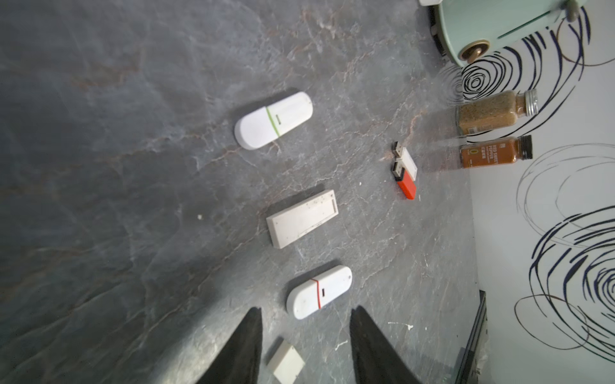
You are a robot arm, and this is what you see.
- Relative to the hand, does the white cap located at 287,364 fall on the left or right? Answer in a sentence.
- To grasp the white cap located at 287,364, the jaws have to slide left.
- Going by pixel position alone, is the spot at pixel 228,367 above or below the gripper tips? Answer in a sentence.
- The spot at pixel 228,367 appears below the gripper tips in the camera image.
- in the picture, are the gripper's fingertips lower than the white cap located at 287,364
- No.
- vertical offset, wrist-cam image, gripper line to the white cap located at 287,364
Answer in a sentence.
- Seen from the wrist camera, the white cap located at 287,364 sits off the gripper axis vertically, at 4.8 centimetres down.
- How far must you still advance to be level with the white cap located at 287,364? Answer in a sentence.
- The white cap located at 287,364 lies ahead of the gripper tips, along the gripper axis, by 0.6 centimetres.
